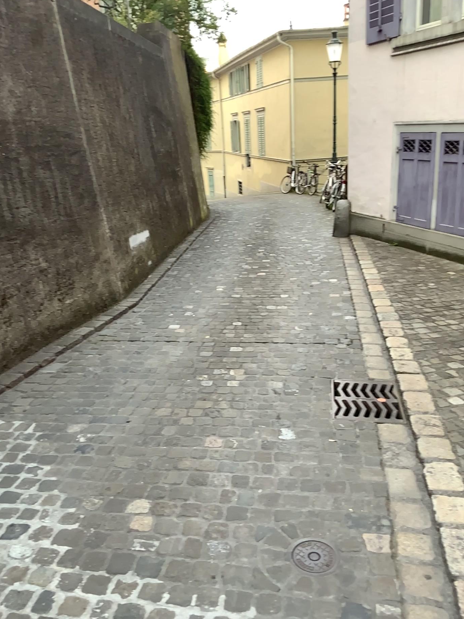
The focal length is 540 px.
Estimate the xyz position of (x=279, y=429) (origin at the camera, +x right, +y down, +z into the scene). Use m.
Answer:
(0.25, 0.63, 2.83)

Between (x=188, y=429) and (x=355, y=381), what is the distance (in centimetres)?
113

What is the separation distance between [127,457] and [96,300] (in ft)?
8.18

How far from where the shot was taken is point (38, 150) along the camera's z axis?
4156 mm

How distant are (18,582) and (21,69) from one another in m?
3.57

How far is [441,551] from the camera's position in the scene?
192 centimetres

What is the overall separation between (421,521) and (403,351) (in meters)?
1.77

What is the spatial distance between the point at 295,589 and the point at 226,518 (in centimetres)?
44

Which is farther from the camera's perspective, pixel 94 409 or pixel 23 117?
pixel 23 117

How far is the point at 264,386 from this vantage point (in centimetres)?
335

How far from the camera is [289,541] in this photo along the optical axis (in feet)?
6.66

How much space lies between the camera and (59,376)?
11.8 feet

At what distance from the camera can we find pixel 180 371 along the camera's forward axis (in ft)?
11.9

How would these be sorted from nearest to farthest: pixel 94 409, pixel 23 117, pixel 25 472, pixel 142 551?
pixel 142 551 → pixel 25 472 → pixel 94 409 → pixel 23 117

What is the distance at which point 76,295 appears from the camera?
456 centimetres

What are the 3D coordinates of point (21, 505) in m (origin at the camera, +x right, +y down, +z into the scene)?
(-0.90, 0.83, 2.28)

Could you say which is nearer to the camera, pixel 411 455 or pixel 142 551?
pixel 142 551

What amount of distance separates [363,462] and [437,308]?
8.37 feet

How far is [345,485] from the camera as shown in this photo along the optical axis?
2351 mm

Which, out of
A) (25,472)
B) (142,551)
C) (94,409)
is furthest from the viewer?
(94,409)

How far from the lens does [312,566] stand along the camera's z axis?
6.25 ft

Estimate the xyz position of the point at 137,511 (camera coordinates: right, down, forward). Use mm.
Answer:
(-390, 832, 2223)

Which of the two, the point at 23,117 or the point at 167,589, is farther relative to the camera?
the point at 23,117
